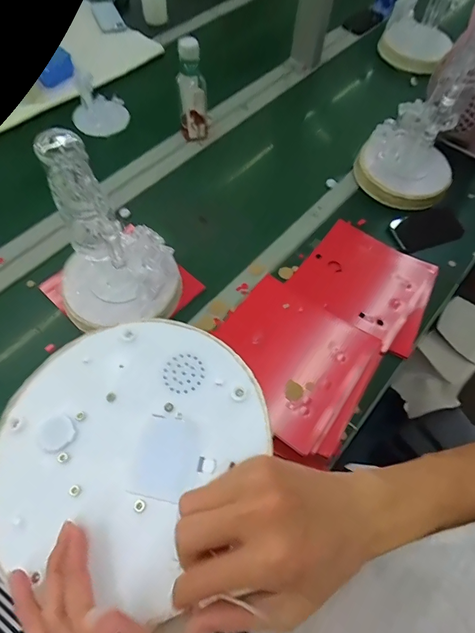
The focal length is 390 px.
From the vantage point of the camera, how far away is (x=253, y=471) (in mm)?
236

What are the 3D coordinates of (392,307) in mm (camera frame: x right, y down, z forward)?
(296, -17, 738)

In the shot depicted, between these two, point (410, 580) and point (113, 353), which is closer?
point (410, 580)

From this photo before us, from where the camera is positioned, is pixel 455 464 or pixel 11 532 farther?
pixel 455 464

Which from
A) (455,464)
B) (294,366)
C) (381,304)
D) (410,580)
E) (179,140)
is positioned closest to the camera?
(410,580)

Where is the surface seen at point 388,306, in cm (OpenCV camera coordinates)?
(28.8, -2.0, 73.9)

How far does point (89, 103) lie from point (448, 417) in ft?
3.593

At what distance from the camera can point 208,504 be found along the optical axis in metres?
0.224

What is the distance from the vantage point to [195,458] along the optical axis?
0.919ft

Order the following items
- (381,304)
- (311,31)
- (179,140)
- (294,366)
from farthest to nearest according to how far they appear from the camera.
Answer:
1. (311,31)
2. (179,140)
3. (381,304)
4. (294,366)

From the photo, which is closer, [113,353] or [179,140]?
[113,353]

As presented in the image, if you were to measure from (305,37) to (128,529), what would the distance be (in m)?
1.295

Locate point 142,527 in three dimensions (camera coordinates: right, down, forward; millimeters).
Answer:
(-64, 141, 260)

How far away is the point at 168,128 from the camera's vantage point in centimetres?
123.1

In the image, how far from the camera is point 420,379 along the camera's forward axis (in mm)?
836

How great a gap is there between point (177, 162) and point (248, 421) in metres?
0.901

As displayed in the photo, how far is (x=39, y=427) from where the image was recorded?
0.990 feet

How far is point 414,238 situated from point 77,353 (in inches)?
31.16

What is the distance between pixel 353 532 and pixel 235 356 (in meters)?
0.146

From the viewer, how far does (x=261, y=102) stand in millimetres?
1328

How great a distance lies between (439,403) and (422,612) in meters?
0.622

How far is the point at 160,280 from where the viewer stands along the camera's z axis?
0.656 m

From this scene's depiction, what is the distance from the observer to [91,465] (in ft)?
0.939
